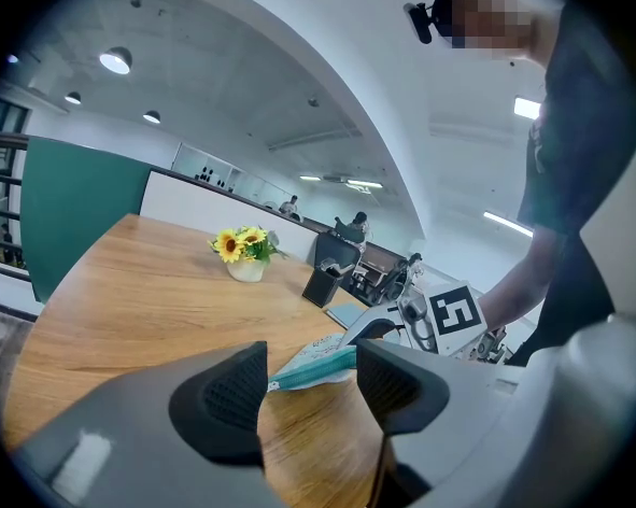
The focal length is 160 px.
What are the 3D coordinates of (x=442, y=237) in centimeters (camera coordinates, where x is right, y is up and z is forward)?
(362.6, 51.6, 405.9)

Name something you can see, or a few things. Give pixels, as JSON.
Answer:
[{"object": "pouch", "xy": [315, 367]}]

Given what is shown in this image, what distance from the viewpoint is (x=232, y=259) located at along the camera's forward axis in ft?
1.340

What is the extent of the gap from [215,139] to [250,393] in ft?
20.279

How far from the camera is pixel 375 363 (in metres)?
0.070

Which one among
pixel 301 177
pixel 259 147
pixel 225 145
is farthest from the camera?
pixel 301 177

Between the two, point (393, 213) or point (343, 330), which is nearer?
point (343, 330)

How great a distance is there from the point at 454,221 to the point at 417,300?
5.464m

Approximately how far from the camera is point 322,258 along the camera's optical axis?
1298mm

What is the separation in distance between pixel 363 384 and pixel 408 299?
0.163 metres

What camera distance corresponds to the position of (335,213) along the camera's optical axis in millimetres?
5738

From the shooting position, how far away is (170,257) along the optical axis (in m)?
0.373

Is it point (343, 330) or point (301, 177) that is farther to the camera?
point (301, 177)

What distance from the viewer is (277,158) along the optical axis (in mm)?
5494

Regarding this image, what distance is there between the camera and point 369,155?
141.22 inches

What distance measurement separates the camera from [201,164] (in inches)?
173.57

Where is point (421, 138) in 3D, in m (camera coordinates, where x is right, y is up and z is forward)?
(1.768, 2.005, 2.198)

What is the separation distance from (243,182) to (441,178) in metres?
5.938
